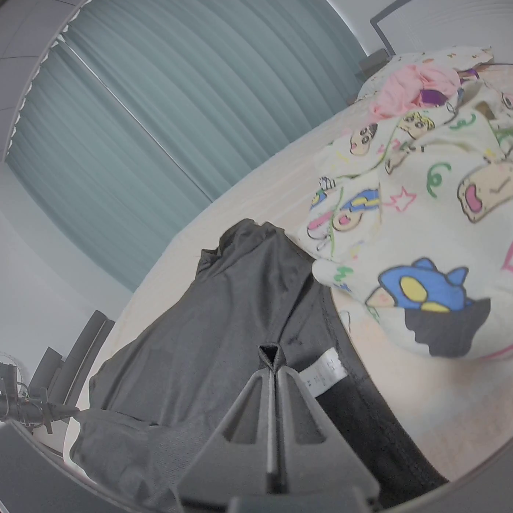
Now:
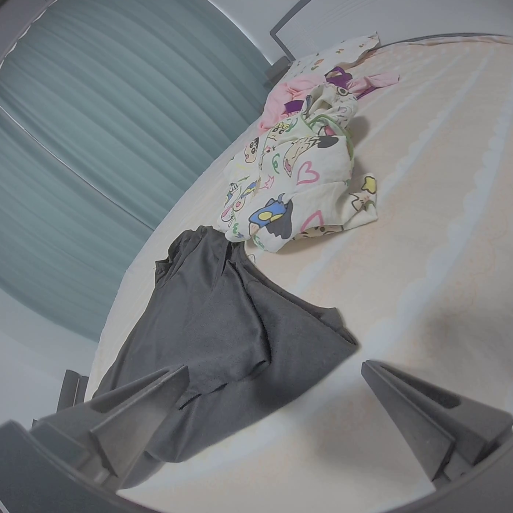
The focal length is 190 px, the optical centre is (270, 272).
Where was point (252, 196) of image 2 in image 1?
[376, 220]
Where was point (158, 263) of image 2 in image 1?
[204, 252]
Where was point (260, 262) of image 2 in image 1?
[359, 333]
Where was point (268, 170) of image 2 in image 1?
[409, 181]
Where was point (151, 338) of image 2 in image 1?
[174, 347]
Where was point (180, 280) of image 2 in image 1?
[225, 286]
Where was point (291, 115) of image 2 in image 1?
[426, 108]
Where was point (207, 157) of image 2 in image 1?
[283, 139]
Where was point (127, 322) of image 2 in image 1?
[158, 299]
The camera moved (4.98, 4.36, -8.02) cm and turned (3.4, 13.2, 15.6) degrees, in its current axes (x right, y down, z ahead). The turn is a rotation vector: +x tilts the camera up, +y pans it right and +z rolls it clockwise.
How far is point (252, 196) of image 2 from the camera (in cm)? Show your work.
Match in image 1: (376, 220)
Lens distortion: too large to triangulate
Estimated depth ≈ 20.2 cm
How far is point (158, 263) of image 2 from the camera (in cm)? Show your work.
Match in image 1: (204, 252)
Lens distortion: too large to triangulate
Estimated depth ≈ 36.6 cm
